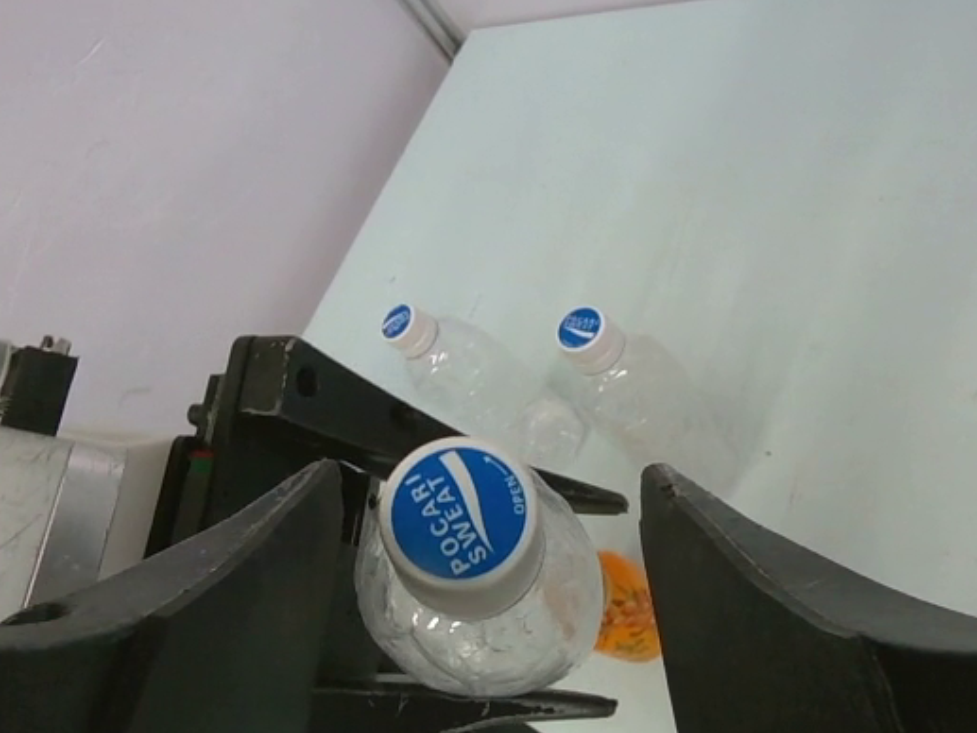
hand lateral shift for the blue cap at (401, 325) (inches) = 2.2 left
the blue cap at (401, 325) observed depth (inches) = 18.4
